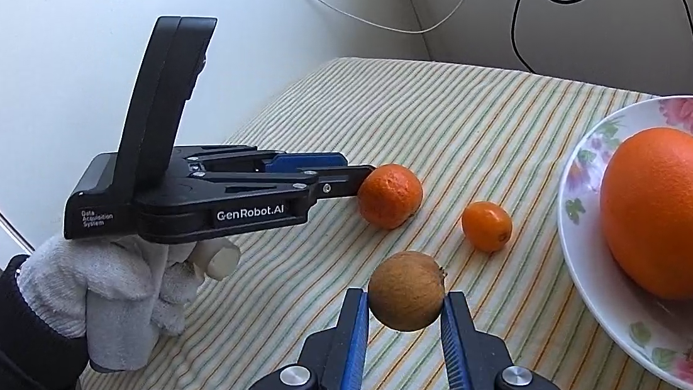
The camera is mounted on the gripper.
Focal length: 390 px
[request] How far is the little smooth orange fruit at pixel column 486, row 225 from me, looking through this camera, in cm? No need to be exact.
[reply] 19 cm
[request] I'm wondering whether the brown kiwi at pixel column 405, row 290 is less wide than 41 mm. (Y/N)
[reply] Y
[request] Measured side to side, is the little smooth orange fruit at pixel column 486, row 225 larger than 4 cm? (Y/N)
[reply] N
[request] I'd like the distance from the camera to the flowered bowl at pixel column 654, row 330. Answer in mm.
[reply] 119 mm
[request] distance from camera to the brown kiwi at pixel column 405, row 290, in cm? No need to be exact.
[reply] 11 cm
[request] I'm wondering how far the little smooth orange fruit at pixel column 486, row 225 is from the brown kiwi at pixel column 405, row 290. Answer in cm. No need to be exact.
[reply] 9 cm
